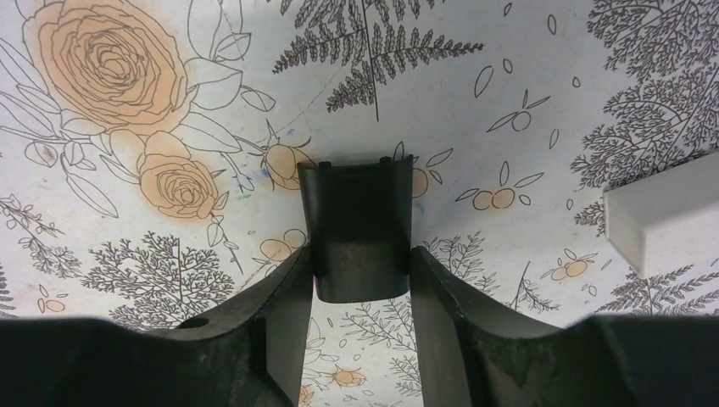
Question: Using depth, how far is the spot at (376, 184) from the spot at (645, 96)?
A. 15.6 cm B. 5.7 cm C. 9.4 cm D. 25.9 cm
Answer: C. 9.4 cm

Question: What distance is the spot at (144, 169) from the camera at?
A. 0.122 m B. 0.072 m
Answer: A. 0.122 m

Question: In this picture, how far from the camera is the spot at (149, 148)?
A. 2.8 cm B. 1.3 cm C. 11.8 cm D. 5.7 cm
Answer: C. 11.8 cm

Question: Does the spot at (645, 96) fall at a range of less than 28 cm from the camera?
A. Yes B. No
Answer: A. Yes

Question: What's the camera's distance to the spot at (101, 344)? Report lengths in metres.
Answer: 0.033 m

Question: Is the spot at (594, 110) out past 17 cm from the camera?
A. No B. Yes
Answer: A. No

